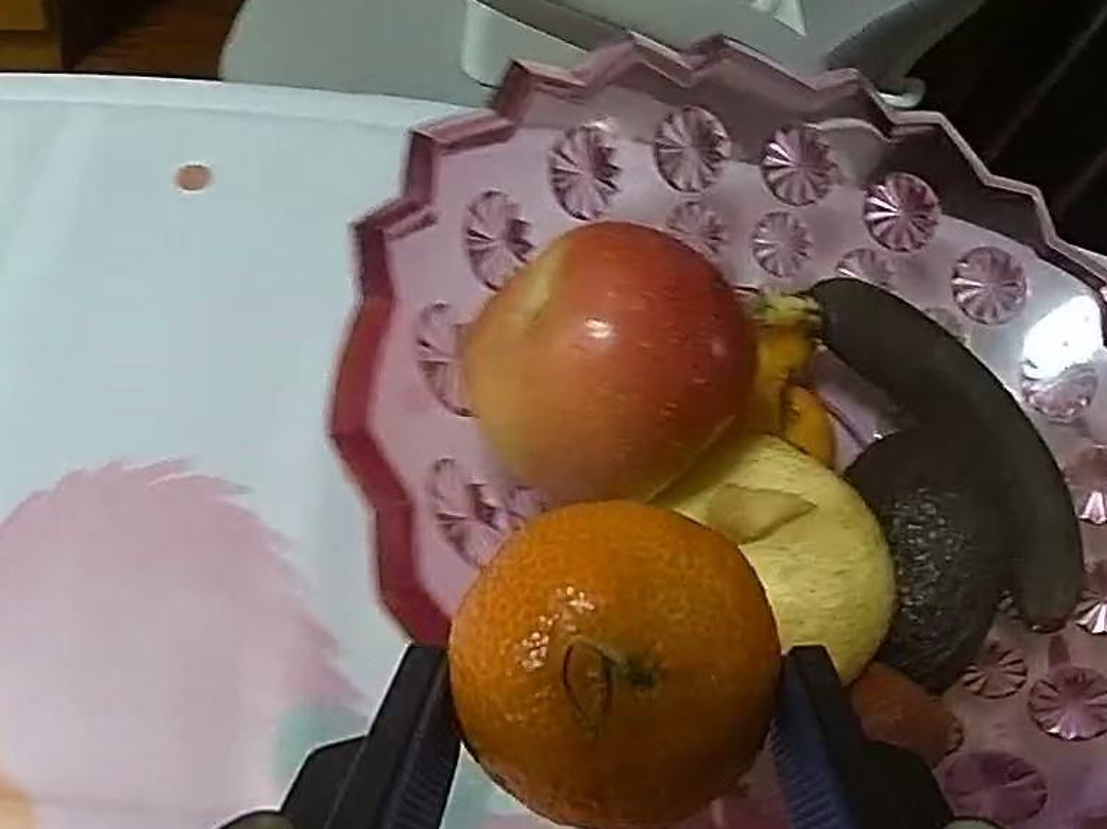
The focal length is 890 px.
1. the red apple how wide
About 6.4 cm
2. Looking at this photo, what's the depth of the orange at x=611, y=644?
About 9.9 cm
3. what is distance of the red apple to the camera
About 18.3 cm
